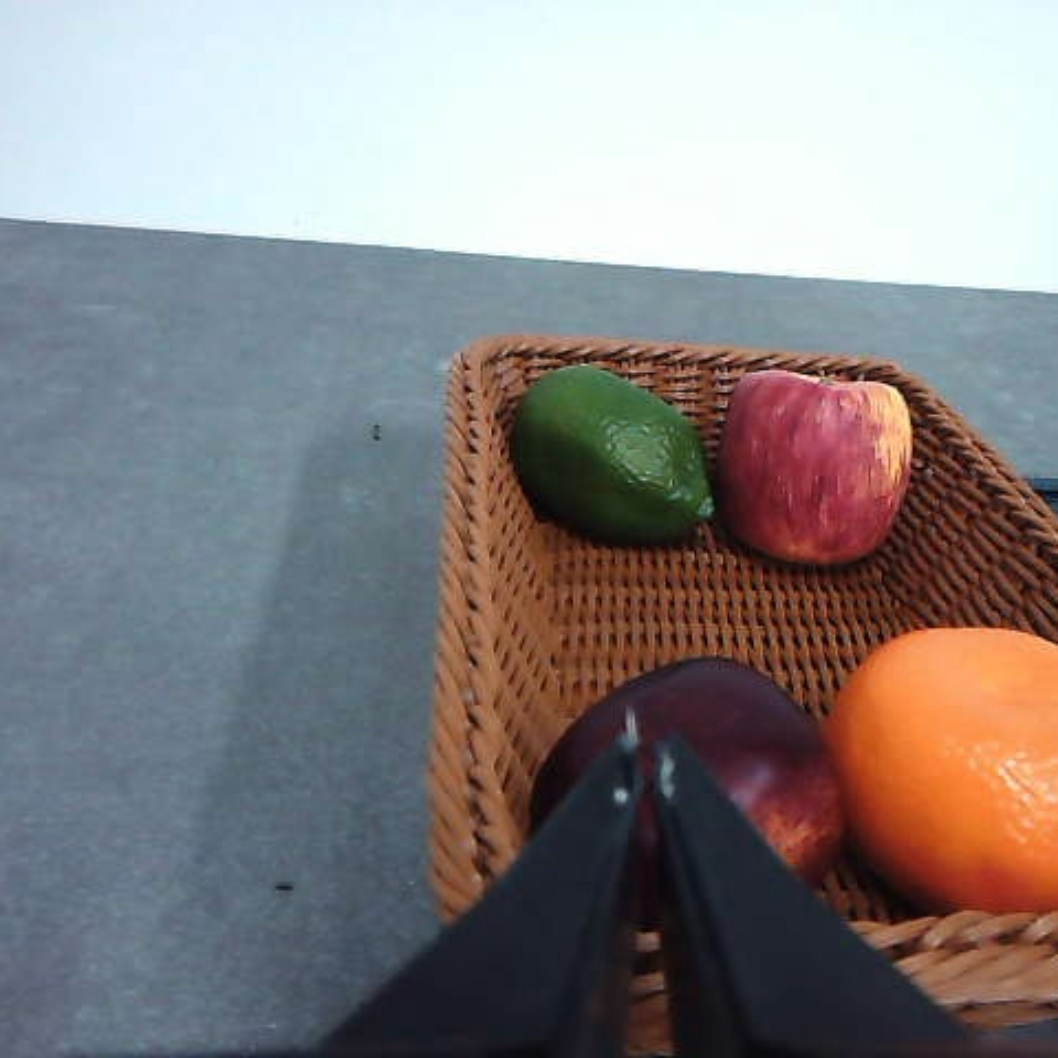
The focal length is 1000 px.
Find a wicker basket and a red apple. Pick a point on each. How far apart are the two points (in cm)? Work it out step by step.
Wicker basket: at (552, 616), depth ≈ 33.3 cm
Red apple: at (816, 450), depth ≈ 34.0 cm
Gap in the image plane ≈ 10.5 cm
Depth gap = 34.0 − 33.3 = 0.7 cm
Distance = √(gap in the image plane² + depth gap²) = √(10.5² + 0.7²) = 10.5 cm
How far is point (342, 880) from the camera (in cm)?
25.1
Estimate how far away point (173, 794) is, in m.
0.268
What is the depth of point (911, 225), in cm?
74.0
